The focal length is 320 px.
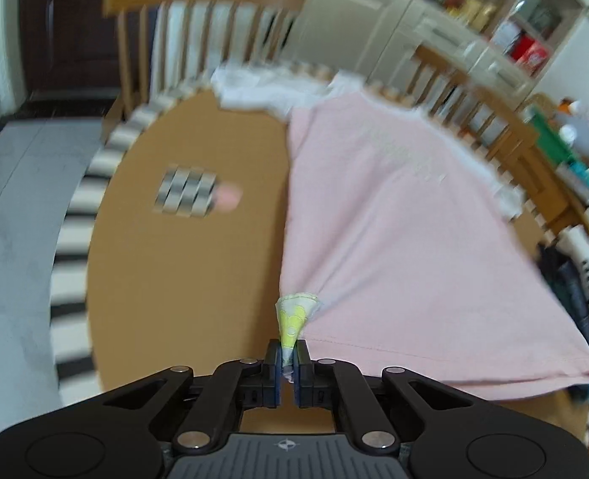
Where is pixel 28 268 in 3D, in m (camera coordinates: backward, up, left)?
(-0.972, -0.086, 1.120)

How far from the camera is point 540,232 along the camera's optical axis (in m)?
0.583

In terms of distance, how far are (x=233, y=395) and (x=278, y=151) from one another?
0.362 metres

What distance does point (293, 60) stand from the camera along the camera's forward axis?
1174 mm

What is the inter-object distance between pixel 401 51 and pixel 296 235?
127.3 centimetres

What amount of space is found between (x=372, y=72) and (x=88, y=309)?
4.616ft

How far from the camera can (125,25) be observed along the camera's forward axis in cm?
48.2

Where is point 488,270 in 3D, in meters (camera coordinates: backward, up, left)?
(-0.368, -0.035, -0.263)

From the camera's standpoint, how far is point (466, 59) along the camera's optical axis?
3.746 ft

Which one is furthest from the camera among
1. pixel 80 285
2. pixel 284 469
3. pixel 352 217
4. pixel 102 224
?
pixel 352 217

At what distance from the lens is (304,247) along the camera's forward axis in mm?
295

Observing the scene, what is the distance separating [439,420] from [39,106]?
2.297 meters

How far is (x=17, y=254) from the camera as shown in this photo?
0.979m

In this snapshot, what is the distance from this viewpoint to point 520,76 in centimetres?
116.7

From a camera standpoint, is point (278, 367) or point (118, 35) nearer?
point (278, 367)

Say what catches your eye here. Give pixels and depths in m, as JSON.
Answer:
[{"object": "brown worktop", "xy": [191, 273], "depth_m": 0.261}, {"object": "chairs", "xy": [207, 28], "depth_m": 0.648}, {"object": "shirt", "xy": [401, 231], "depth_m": 0.351}, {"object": "checkered marker", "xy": [187, 195], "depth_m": 0.309}]

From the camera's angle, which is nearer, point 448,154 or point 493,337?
point 493,337

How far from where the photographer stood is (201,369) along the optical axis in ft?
0.714
